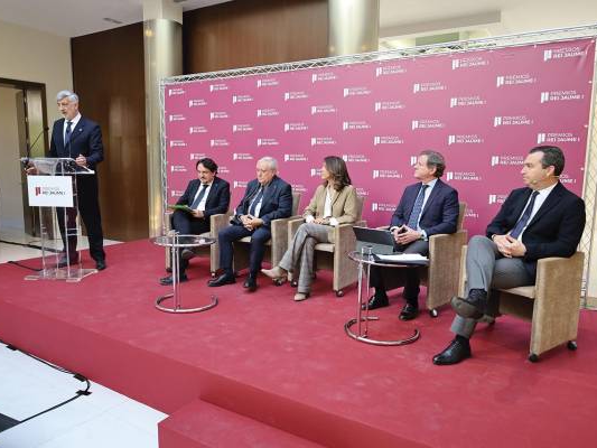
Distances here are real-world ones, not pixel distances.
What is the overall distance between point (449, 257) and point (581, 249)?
42.2 inches

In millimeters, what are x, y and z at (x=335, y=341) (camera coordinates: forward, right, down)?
(2642, 210, 668)

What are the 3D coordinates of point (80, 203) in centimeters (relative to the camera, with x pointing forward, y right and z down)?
(416, -200, -19)

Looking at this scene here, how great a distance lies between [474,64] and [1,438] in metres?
3.94

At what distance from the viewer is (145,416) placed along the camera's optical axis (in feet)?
7.58

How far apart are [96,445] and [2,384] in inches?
37.3

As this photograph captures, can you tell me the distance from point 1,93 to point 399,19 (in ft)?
21.6

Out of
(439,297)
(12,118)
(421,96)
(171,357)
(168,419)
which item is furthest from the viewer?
(12,118)

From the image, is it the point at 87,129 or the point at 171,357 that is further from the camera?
the point at 87,129

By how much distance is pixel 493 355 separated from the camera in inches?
98.1

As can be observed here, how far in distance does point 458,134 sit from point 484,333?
5.70 ft

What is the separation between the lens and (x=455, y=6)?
6.12 metres

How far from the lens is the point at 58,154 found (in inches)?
164

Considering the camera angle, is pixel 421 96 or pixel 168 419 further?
pixel 421 96

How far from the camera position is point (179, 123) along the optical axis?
5.66 m

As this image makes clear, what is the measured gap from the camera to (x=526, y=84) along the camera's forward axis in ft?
11.6

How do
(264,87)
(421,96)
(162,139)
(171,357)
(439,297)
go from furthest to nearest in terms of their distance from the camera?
(162,139) → (264,87) → (421,96) → (439,297) → (171,357)

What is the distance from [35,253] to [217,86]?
3.31m

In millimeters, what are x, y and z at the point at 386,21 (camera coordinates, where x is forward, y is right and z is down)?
(6864, 1306, -2991)

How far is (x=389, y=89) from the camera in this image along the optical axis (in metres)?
4.15

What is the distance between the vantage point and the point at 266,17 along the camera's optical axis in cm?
555

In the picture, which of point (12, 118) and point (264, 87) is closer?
point (264, 87)

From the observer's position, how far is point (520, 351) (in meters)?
2.56
